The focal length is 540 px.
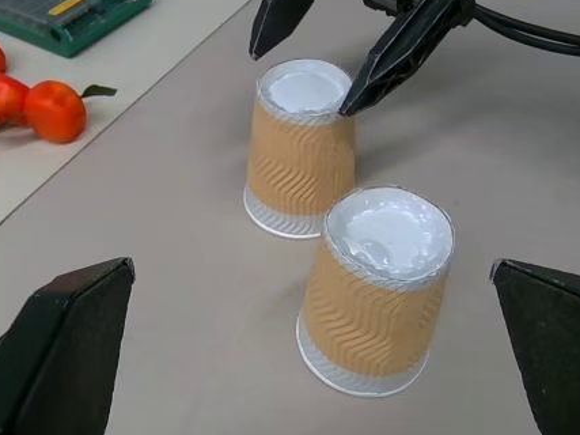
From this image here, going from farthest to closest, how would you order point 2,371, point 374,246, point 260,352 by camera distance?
point 260,352 > point 374,246 > point 2,371

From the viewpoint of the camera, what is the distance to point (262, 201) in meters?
0.328

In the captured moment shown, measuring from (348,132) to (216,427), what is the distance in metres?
0.174

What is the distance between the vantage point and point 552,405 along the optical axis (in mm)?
84

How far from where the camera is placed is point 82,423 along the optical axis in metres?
0.073

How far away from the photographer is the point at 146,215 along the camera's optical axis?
1.094ft

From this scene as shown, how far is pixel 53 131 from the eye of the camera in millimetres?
367

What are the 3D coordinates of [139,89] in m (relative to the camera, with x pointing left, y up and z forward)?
(0.119, 0.101, 0.420)

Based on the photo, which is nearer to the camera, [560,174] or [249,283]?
[249,283]

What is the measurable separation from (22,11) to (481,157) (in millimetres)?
406

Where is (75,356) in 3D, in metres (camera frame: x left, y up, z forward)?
(0.030, -0.019, 0.071)

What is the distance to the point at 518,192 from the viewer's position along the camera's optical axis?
355 millimetres

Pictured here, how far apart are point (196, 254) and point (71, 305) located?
24.3 cm

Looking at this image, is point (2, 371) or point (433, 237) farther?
point (433, 237)

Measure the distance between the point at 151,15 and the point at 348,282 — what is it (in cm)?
38.4

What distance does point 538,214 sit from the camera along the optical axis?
1.125 feet

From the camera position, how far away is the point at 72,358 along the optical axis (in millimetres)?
70

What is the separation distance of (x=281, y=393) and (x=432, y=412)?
7.2 centimetres

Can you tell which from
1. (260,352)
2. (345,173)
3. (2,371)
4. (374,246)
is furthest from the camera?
(345,173)

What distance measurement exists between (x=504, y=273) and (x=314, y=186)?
0.222 metres

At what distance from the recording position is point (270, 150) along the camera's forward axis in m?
0.308

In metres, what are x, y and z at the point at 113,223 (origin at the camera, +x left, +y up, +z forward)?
(0.110, -0.004, 0.328)

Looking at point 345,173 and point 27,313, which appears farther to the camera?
point 345,173
